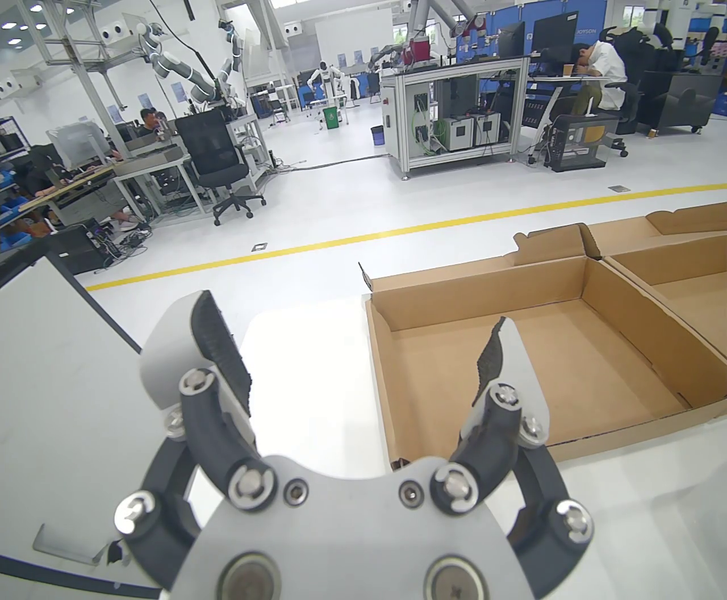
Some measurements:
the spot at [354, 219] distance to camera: 2.37 m.
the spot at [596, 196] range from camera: 2.02 m.
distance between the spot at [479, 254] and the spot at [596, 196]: 1.27 m.
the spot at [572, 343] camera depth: 0.33 m.
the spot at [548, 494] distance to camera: 0.07 m.
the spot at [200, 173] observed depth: 2.75 m.
